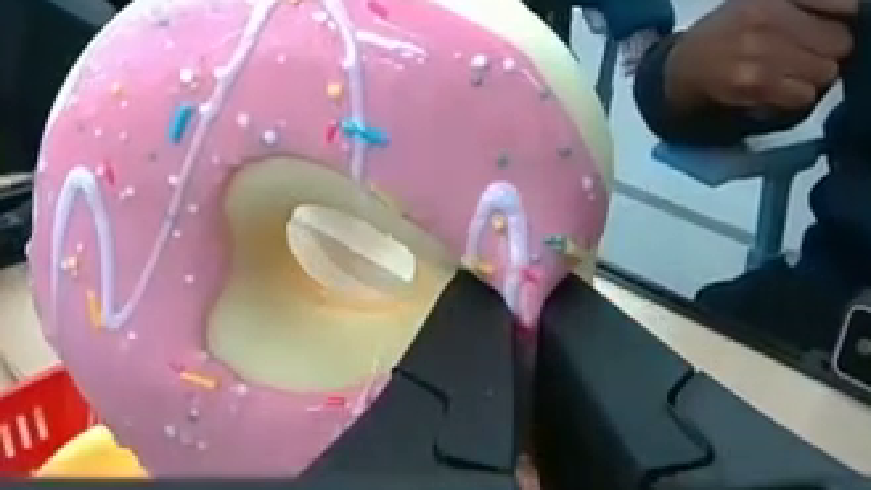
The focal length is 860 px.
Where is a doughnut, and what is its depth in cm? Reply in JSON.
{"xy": [324, 83], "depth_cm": 9.9}
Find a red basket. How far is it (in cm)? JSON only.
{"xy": [1, 438], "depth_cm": 33.4}
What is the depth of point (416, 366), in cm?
7.6
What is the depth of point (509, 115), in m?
0.10
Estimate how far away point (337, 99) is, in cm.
9.8
